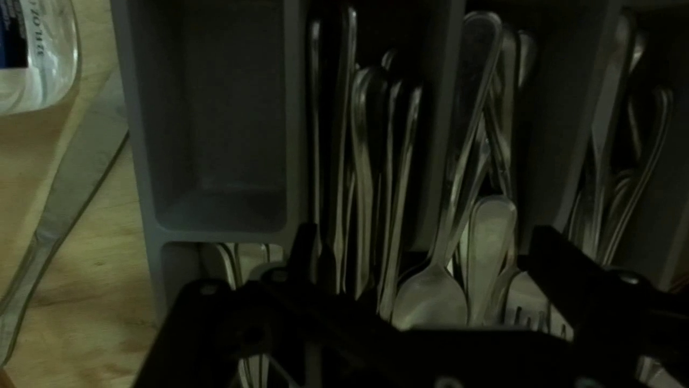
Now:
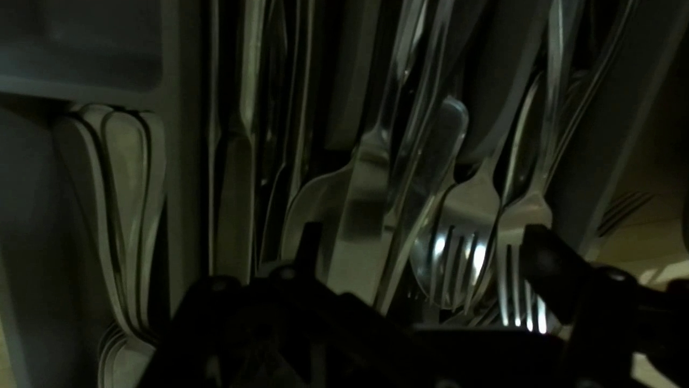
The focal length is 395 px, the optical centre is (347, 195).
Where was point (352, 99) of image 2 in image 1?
[426, 219]
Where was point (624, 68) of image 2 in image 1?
[666, 169]
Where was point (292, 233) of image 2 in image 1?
hidden
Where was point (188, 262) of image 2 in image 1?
hidden
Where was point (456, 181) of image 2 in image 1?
[520, 268]
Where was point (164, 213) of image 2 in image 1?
hidden
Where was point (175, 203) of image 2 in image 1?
hidden
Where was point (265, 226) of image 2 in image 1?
hidden
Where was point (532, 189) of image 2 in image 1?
hidden
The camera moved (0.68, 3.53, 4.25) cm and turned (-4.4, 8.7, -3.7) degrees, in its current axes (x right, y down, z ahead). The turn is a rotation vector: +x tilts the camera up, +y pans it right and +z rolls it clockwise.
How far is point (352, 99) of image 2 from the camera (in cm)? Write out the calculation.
Same point in image 1: (426, 219)
Lens distortion: small
With the camera's turn undone = (426, 219) rotated by (4.4, -8.7, 3.7) degrees = (364, 191)
Disparity in y = 191 - 99 = 92 px
Pixels from centre = 191 - 195 = -4 px
Depth = (focal length * move down - pixels from centre * move ahead) / disparity = (395 * 3.53 - (-4) * 4.25) / 92 = (1394.35 - (-17)) / 92 = 1411.35 / 92 = 15.3 cm
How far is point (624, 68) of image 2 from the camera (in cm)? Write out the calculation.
Same point in image 1: (666, 169)
Lens distortion: small
With the camera's turn undone = (666, 169) rotated by (4.4, -8.7, 3.7) degrees = (580, 159)
Disparity in y = 159 - 68 = 91 px
Pixels from centre = 159 - 195 = -36 px
Depth = (focal length * move down - pixels from centre * move ahead) / disparity = (395 * 3.53 - (-36) * 4.25) / 91 = (1394.35 - (-153)) / 91 = 1547.35 / 91 = 17.0 cm
